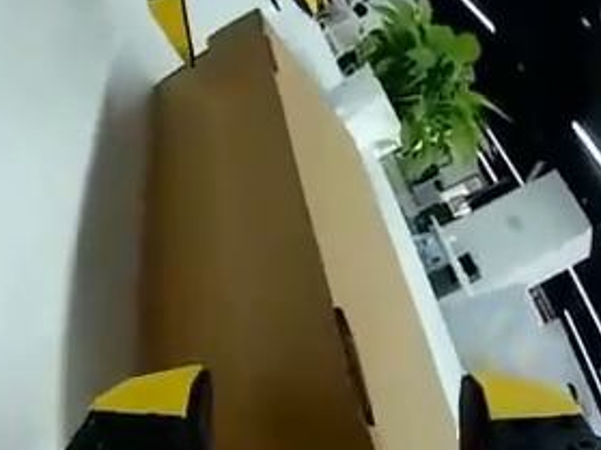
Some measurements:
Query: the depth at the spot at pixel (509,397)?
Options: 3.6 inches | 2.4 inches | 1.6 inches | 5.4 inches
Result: 3.6 inches
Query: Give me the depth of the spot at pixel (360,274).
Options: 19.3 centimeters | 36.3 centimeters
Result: 19.3 centimeters
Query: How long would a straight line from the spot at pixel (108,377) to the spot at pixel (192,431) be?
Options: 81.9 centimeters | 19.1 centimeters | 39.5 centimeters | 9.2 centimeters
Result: 9.2 centimeters
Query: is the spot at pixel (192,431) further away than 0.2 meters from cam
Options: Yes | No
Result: No
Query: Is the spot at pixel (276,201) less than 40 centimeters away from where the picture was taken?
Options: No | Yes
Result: Yes
